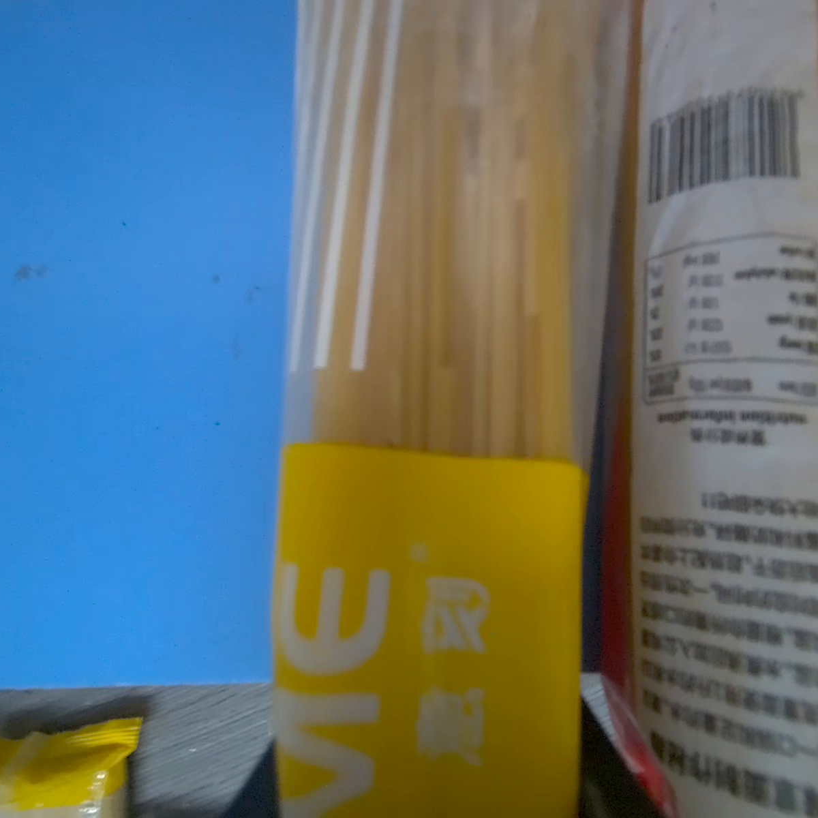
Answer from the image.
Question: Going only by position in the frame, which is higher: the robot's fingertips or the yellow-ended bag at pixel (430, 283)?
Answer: the yellow-ended bag at pixel (430, 283)

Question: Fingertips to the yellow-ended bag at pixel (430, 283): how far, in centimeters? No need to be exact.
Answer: 7 centimeters

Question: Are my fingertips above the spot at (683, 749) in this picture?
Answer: yes

